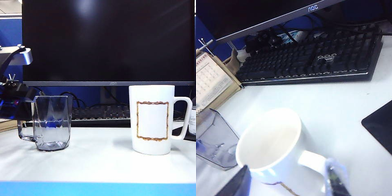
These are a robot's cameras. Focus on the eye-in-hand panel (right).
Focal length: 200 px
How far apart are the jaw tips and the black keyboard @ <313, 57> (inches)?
16.0

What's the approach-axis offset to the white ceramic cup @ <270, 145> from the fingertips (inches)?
5.0

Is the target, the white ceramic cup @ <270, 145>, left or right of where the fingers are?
left

